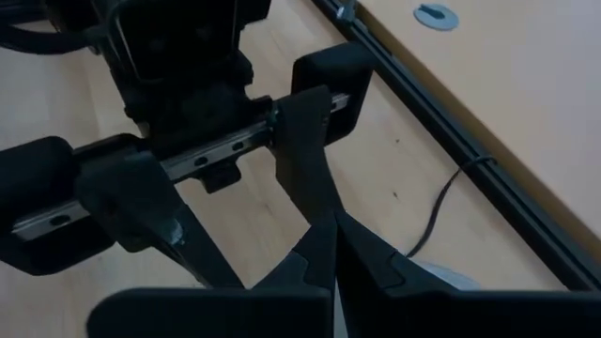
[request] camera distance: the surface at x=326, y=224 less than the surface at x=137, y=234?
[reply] Yes
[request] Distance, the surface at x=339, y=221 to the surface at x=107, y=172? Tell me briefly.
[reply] Best guess: 84 millimeters.
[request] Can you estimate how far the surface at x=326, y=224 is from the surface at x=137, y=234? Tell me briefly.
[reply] ~92 millimeters
